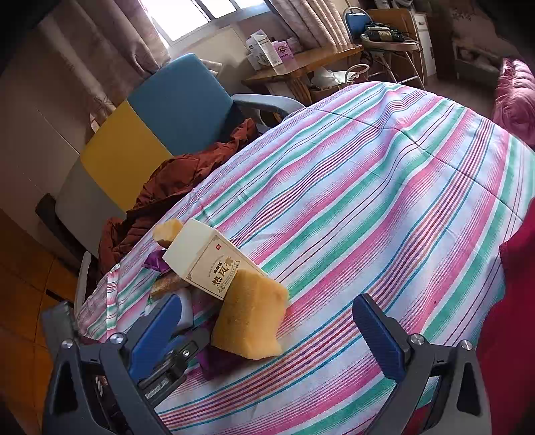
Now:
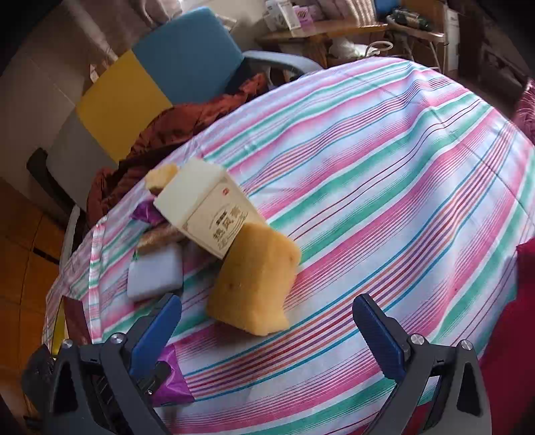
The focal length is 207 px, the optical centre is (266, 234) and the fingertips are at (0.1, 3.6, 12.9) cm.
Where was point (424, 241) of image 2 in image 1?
[398, 264]
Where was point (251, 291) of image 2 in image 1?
[244, 324]
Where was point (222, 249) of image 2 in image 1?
[221, 292]
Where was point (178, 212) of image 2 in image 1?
[181, 266]
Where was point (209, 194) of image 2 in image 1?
[205, 250]
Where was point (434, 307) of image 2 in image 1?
[410, 323]
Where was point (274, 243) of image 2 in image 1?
[259, 285]
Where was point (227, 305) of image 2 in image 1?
[227, 336]
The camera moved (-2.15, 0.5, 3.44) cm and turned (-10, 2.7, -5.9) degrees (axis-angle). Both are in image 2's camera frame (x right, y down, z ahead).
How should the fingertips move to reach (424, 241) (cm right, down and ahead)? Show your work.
In image 1: (398, 264)
Lens distortion: too large to triangulate
Estimated depth ≈ 14.2 cm
Right of the camera ≈ 13.8 cm
Down from the camera ≈ 0.6 cm
Offset = (right, down, depth) - fingertips = (13.8, 0.6, 14.2) - (0.1, 3.6, 12.9) = (13.7, -3.0, 1.3) cm
Between the fingers? no
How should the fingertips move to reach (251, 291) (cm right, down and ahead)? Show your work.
In image 1: (244, 324)
Lens distortion: too large to triangulate
Estimated depth ≈ 13.4 cm
Right of the camera = (x - centre x) · depth / focal length = (251 - 266) · 13.4 / 207 = -1.0 cm
Down from the camera = (y - centre y) · depth / focal length = (291 - 234) · 13.4 / 207 = 3.7 cm
Offset = (right, down, depth) - fingertips = (-1.0, 3.7, 13.4) - (0.1, 3.6, 12.9) = (-1.1, 0.1, 0.5) cm
Between the fingers? yes
